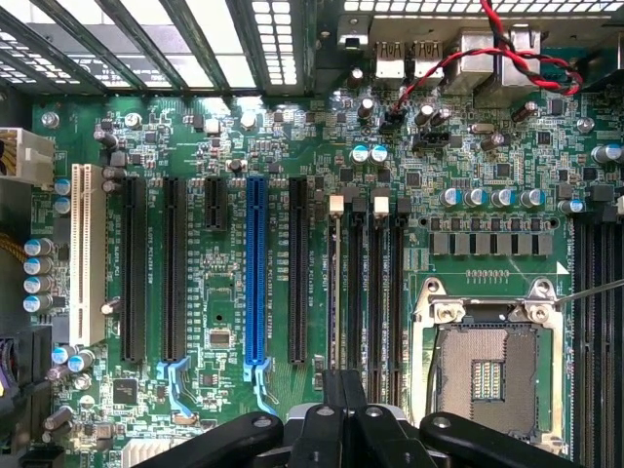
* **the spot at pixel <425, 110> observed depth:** 182 millimeters.
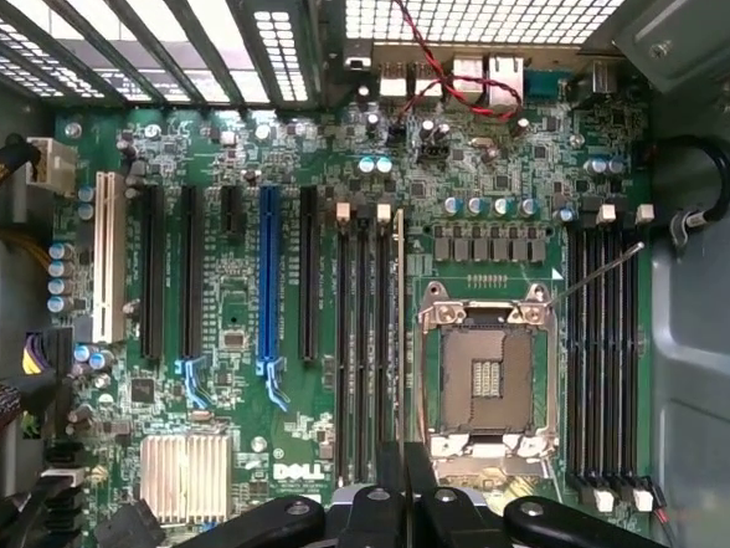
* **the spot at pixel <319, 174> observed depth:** 263 millimeters.
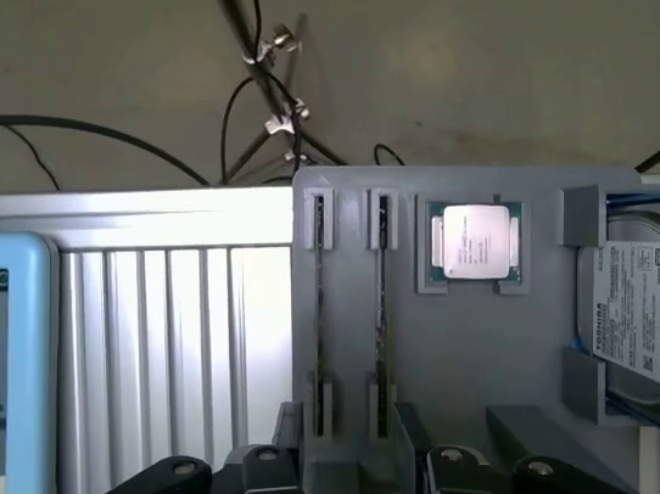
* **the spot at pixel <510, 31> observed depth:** 1135 millimeters.
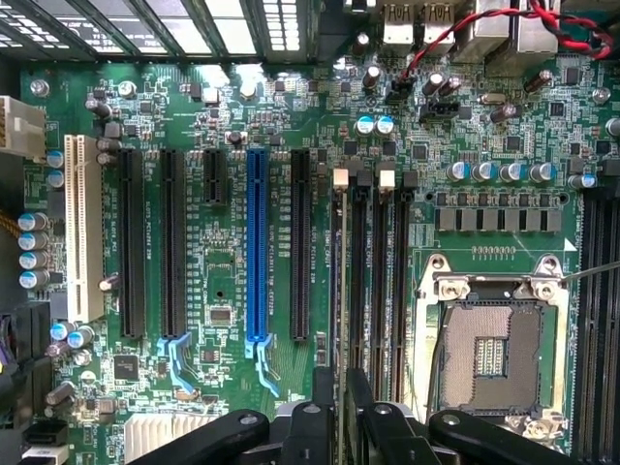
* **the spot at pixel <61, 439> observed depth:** 189 millimeters.
